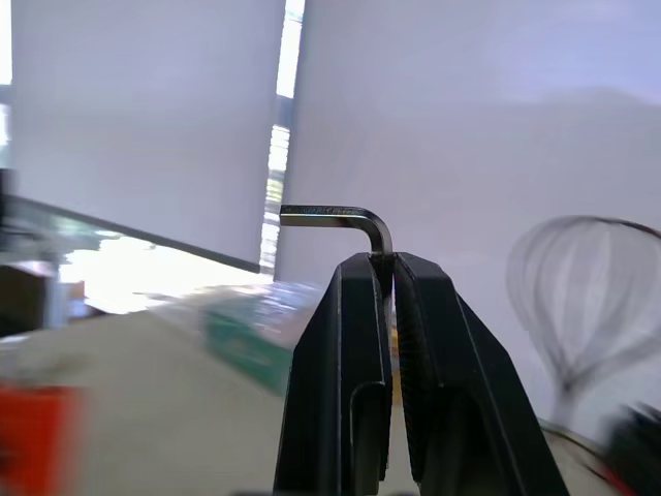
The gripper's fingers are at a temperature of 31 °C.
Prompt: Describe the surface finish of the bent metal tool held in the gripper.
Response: It has a smooth, shiny metallic finish with flat faces that catch the light.

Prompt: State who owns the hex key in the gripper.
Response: Can't tell from the photo.

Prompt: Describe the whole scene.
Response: A black two-fingered gripper holds an L-shaped metal hex key upright, with its bent end pointing left. Behind it is a blurry pale tabletop with a teal box and a red-orange object on it. Pale panels with bright gaps between them fill the background, and a whisk-like wire object is on the right.

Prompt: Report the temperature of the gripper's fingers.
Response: The gripper's fingers are at 31 °C.

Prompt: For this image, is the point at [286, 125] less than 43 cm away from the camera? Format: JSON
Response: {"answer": false}

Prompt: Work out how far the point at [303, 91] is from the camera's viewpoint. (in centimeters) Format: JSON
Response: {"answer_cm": 78.4}

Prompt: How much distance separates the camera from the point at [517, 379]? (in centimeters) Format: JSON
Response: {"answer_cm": 6.3}

